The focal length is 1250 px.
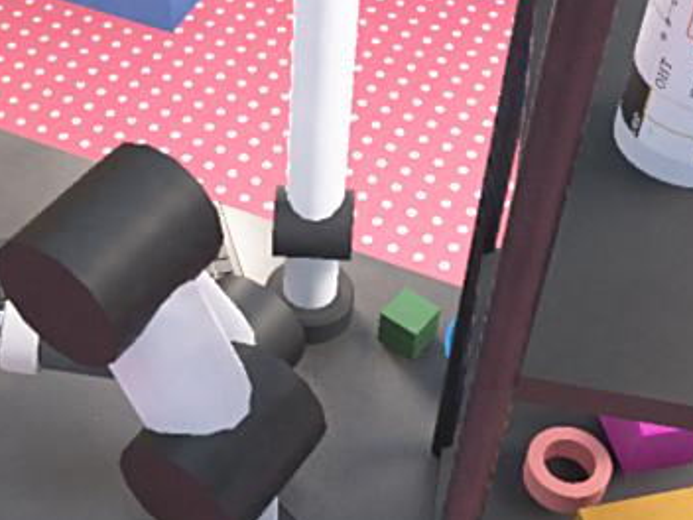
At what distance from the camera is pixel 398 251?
7.125ft

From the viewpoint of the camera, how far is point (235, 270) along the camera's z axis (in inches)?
48.02

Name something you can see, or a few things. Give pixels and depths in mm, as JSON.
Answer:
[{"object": "cube", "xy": [408, 324], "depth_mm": 1154}]

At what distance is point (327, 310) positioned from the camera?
1166mm

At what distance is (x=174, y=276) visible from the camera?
776 millimetres

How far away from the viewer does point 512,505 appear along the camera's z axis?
773 mm

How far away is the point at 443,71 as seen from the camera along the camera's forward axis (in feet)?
8.209

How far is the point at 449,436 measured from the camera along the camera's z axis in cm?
108.2

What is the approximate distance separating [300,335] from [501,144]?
29.1cm

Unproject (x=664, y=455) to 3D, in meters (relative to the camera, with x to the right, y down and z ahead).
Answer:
(0.193, 0.119, 0.784)

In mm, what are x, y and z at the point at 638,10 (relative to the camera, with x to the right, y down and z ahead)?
(160, -137, 699)

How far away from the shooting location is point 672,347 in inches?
21.30
